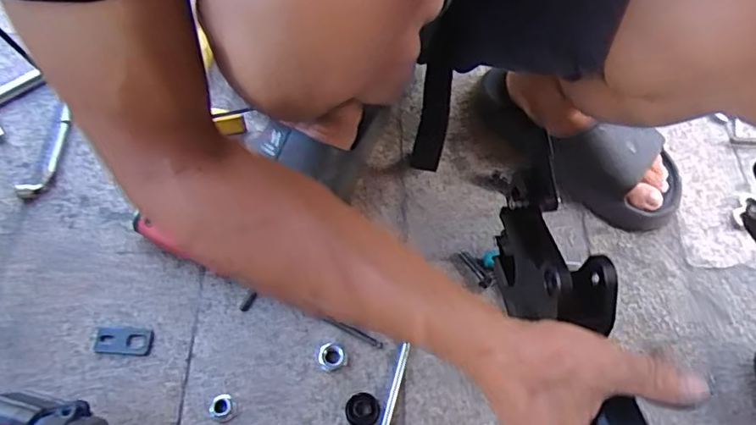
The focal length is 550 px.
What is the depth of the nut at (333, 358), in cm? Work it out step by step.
Opposite edges: (317, 356), (346, 356)
Real size ≈ 2.8 cm
Size in the image = 346 - 317 = 29 px
Distance from the camera = focal length × real size / size in the image = 550 × 2.8 / 29 = 53.1 cm
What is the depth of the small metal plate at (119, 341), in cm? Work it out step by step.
Opposite edges: (94, 339), (153, 342)
Real size ≈ 5.5 cm
Size in the image = √((153 - 94)² + (342 - 339)²) = 59 px
Distance from the camera = focal length × real size / size in the image = 550 × 5.5 / 59 = 51.3 cm
